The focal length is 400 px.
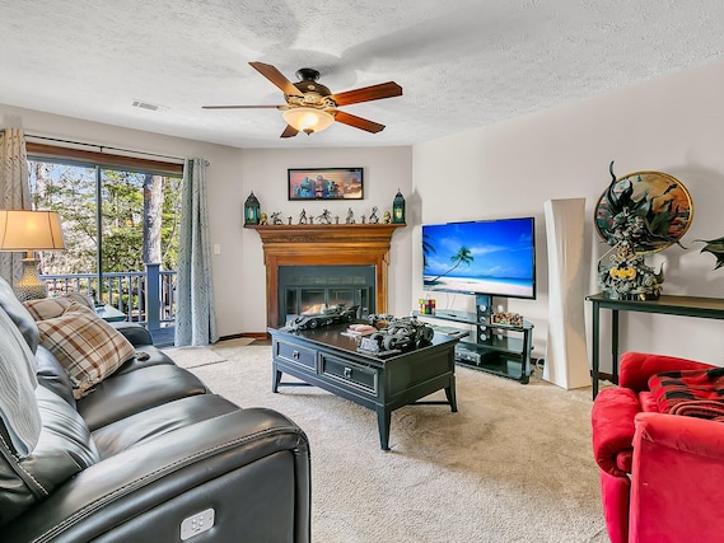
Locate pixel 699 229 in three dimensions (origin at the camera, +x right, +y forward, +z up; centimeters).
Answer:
(237, 278, 29)

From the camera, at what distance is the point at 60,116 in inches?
148

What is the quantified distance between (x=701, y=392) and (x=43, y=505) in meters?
2.02

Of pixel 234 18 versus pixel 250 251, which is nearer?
pixel 234 18

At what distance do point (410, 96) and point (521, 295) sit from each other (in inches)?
78.5

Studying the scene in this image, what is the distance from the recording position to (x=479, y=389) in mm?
3144

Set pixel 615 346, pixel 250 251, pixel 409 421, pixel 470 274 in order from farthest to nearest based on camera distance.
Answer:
pixel 250 251 → pixel 470 274 → pixel 615 346 → pixel 409 421

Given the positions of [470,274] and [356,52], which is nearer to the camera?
[356,52]

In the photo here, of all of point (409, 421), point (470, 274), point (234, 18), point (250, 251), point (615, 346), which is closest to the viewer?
point (234, 18)

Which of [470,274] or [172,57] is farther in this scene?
[470,274]

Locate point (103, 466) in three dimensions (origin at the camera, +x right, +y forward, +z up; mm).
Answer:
(-559, 869, -422)

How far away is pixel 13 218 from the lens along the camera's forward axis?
109 inches

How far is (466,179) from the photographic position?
4288 millimetres

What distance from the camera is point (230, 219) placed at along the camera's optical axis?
16.1 ft

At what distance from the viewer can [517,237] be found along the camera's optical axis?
363 cm

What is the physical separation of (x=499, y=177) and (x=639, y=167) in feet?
3.96

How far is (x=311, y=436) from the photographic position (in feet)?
7.81

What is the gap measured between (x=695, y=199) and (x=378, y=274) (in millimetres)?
3023

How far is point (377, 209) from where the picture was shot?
4.85m

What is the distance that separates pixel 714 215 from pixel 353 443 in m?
2.86

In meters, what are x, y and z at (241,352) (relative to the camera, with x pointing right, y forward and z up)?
(-1.30, 4.32, -0.88)

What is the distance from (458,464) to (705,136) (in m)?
2.79

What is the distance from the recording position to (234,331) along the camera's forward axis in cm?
503
